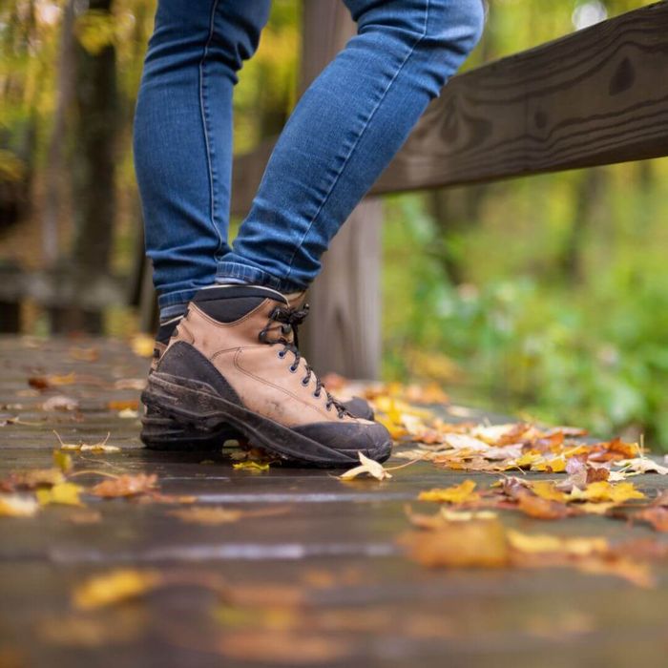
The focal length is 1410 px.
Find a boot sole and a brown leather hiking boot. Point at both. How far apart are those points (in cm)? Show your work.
Boot sole: pixel (244, 421), depth ~ 154.8 cm
Brown leather hiking boot: pixel (255, 381), depth ~ 154.3 cm
Offset in the image plane ~ 4.6 cm
Depth offset = 154.8 - 154.3 = 0.5 cm
Distance = sqrt(offset in the image plane**2 + depth offset**2) = sqrt(4.6**2 + 0.5**2) = 4.6 cm
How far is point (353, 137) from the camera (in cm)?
152.6
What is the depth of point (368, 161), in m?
1.550
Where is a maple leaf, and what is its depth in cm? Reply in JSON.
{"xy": [222, 514], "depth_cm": 127.0}
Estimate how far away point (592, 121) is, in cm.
175.6
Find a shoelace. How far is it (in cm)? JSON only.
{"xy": [285, 329], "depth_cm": 158.6}
